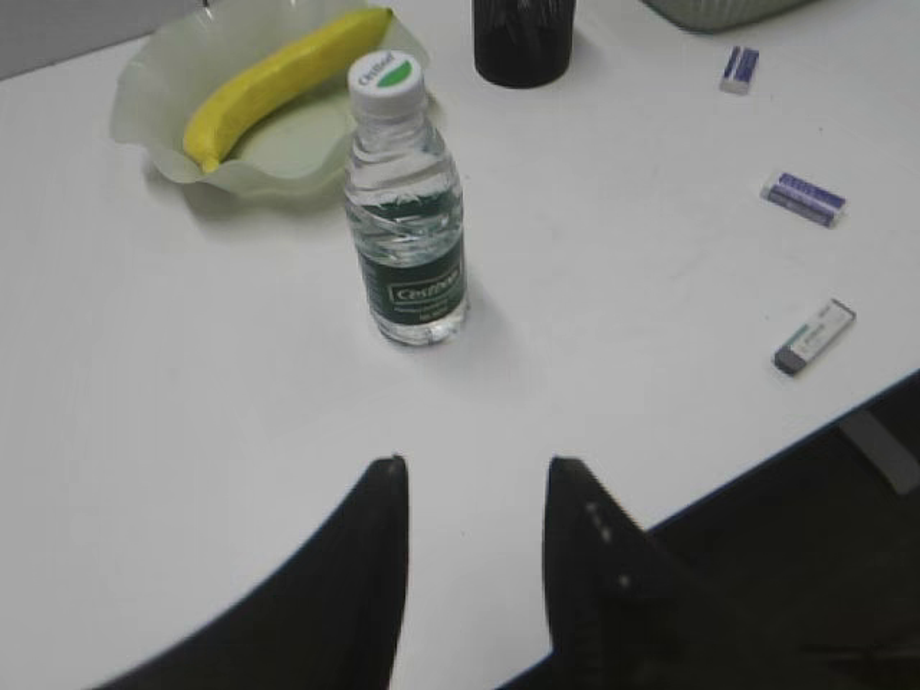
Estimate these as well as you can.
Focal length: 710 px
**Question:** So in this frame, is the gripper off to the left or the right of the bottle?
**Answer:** right

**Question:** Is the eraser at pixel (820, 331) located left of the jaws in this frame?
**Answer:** no

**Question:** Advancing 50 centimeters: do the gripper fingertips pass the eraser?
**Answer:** yes

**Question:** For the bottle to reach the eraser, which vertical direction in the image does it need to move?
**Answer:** down

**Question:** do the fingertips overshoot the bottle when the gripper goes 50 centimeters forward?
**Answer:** yes

